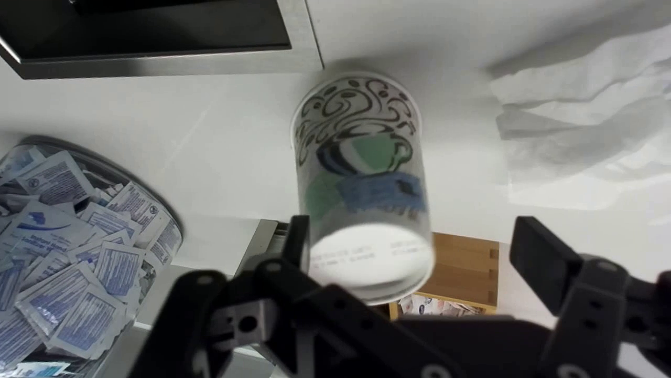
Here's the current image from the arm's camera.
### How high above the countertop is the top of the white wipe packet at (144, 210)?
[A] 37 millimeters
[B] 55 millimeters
[B] 55 millimeters

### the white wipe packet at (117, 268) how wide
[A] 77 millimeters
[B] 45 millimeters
[B] 45 millimeters

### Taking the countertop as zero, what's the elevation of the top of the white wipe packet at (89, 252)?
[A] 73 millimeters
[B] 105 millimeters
[B] 105 millimeters

